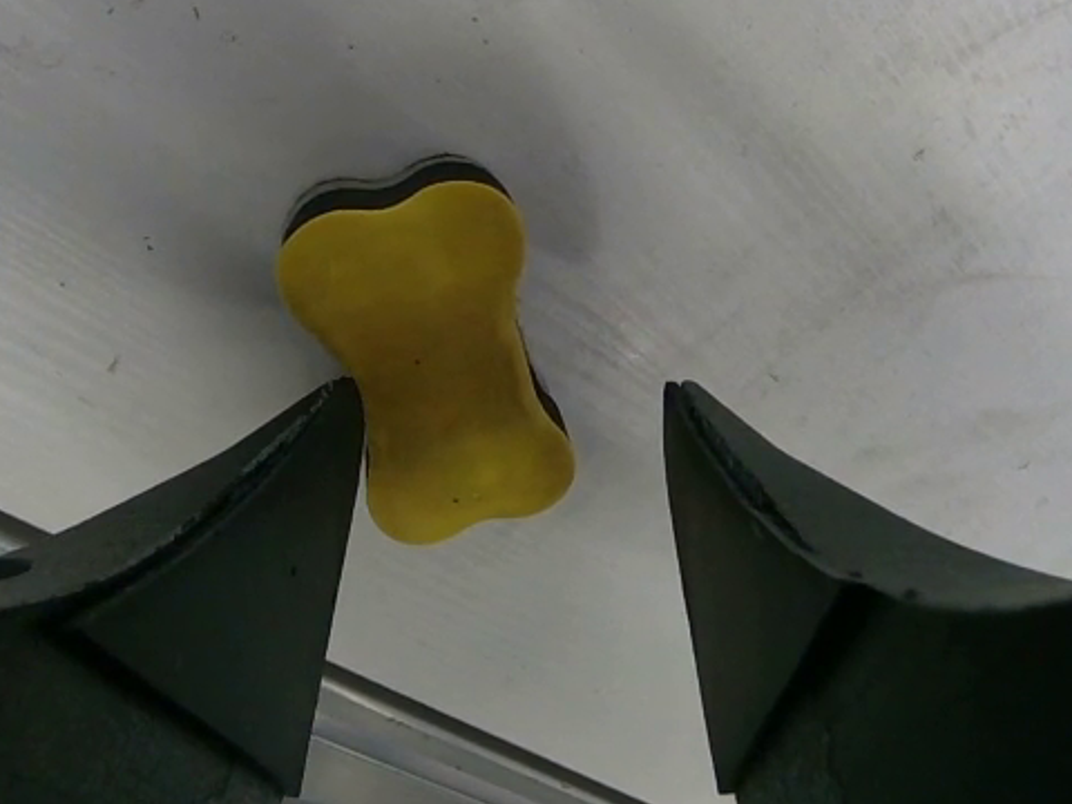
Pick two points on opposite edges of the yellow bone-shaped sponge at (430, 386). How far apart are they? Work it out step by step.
True span ≈ 6.9 cm
Edges: (383, 179), (464, 530)
Span in pixels = √((464 - 383)² + (530 - 179)²) = 360 px
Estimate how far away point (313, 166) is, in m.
0.150
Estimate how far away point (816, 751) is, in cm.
7.0
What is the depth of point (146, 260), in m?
0.153
